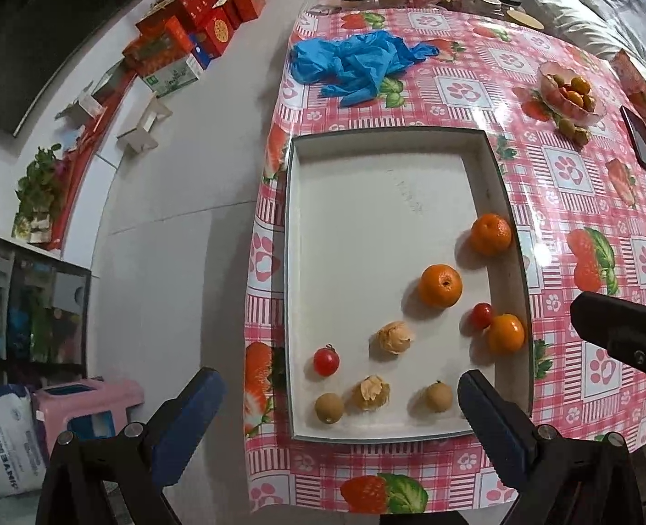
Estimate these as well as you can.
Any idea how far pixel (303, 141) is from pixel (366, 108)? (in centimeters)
~10.8 cm

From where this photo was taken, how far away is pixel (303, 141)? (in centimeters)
~28.2 cm

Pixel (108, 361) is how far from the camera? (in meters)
~0.917 m

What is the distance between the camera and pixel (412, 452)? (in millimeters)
~205 mm

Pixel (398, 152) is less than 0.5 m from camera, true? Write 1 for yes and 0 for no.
1

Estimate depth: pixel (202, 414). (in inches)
~3.3 in

